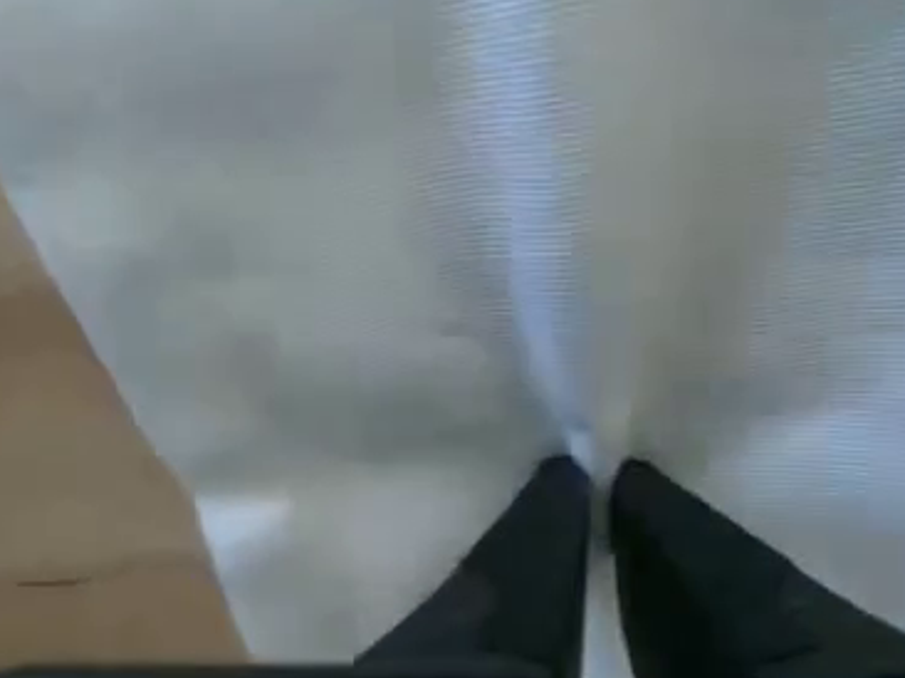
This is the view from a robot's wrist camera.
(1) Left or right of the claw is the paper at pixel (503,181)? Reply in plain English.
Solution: With respect to the fingers, the paper at pixel (503,181) is located on the left.
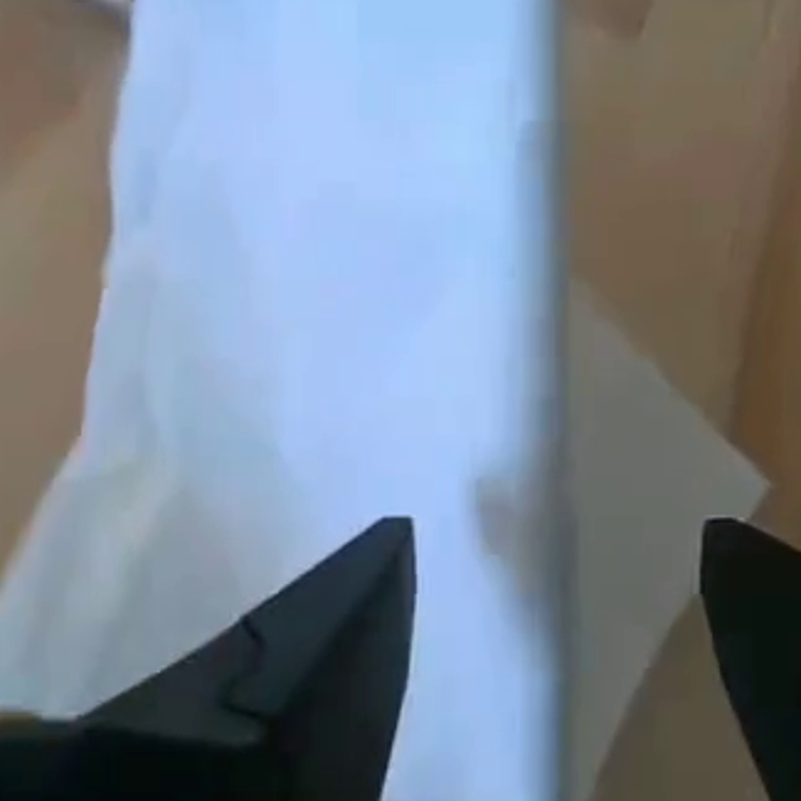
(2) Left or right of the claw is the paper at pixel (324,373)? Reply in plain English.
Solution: With respect to the fingers, the paper at pixel (324,373) is located on the left.
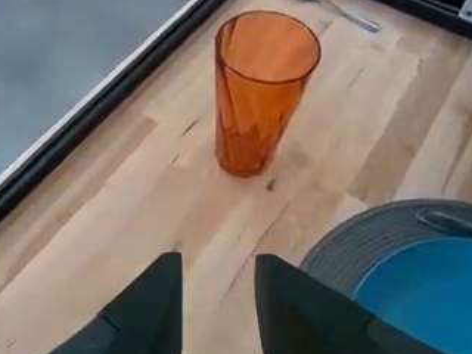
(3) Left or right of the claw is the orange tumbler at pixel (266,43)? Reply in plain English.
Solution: With respect to the fingers, the orange tumbler at pixel (266,43) is located on the right.
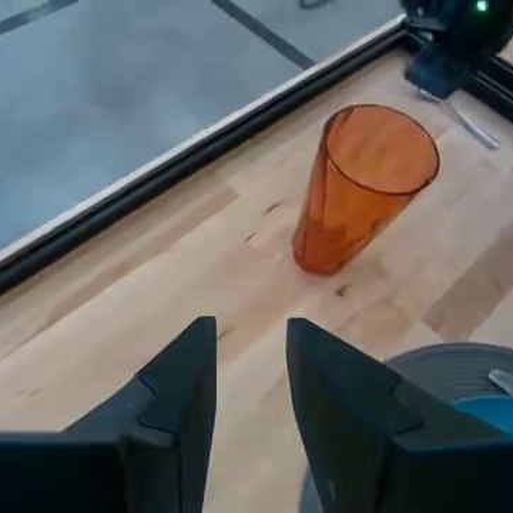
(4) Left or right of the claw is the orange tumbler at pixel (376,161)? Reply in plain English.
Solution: With respect to the fingers, the orange tumbler at pixel (376,161) is located on the right.
